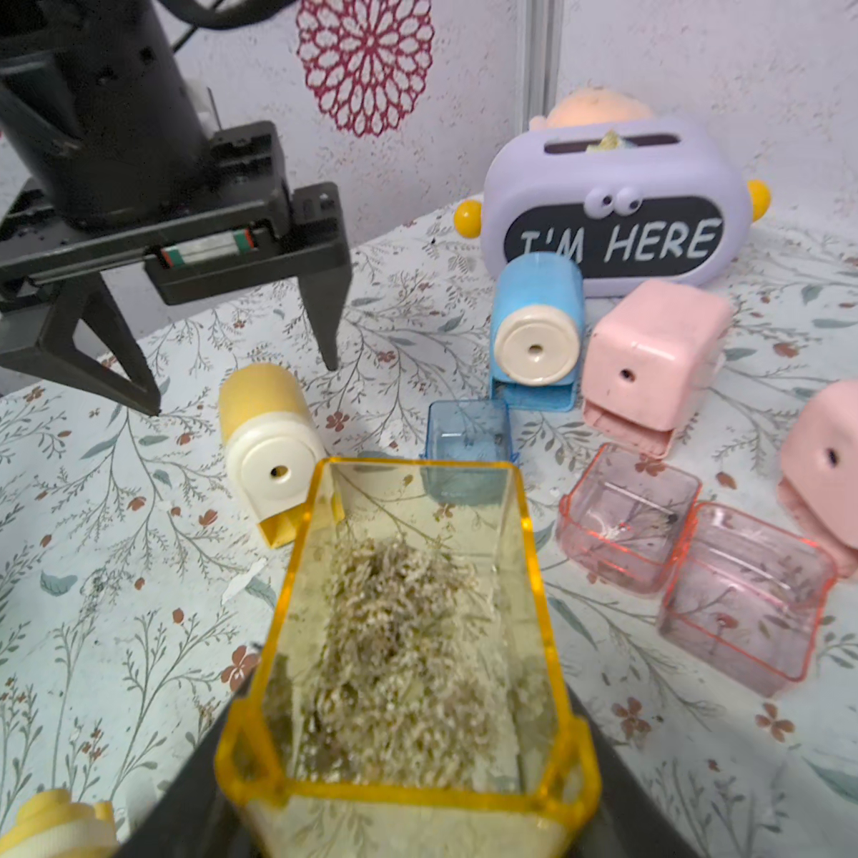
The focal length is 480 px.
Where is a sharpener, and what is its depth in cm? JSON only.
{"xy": [540, 302], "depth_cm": 27.2}
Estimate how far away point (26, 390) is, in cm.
42.9
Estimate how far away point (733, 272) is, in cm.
41.5
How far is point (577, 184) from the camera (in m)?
0.35
